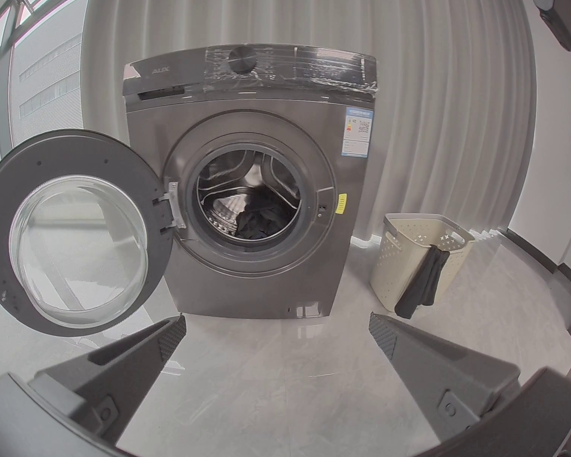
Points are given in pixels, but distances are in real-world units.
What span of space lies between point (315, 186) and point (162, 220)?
38.1cm

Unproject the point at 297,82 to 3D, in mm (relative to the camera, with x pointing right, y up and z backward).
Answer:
(28, 294, -336)

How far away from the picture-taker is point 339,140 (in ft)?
1.342

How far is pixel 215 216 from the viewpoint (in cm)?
77.1

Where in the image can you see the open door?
(76, 233)

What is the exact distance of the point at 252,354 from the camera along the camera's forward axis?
580 millimetres

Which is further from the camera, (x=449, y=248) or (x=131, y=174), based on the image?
(x=449, y=248)

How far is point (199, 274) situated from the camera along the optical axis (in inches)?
22.54

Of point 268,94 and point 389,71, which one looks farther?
point 389,71

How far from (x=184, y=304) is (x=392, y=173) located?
124.4 cm

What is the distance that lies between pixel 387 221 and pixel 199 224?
26.64 inches

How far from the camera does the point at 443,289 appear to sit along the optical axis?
2.380ft

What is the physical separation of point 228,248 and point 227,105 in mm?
371

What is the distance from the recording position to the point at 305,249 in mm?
555

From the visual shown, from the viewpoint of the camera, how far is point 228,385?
0.480 metres

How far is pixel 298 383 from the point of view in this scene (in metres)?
0.505

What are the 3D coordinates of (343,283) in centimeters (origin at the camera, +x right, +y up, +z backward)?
(28.0, -26.3, -90.9)

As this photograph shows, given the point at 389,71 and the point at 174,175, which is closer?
the point at 174,175
